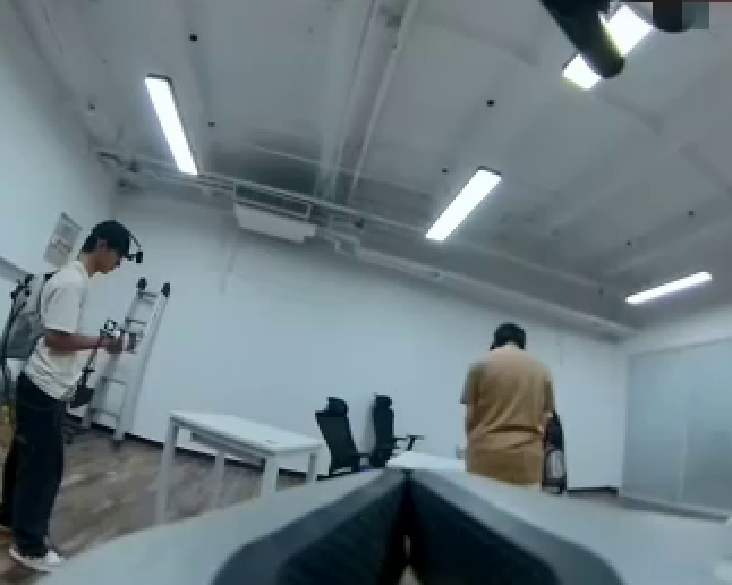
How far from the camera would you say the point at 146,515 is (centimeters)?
Maybe 159.5 cm.

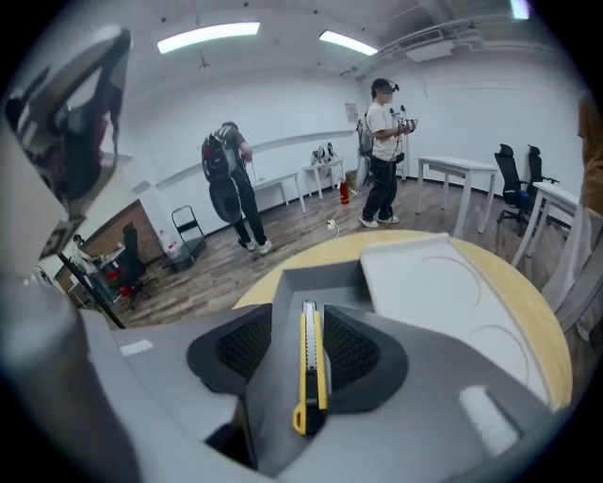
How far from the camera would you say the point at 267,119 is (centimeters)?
Maybe 223.6 cm.

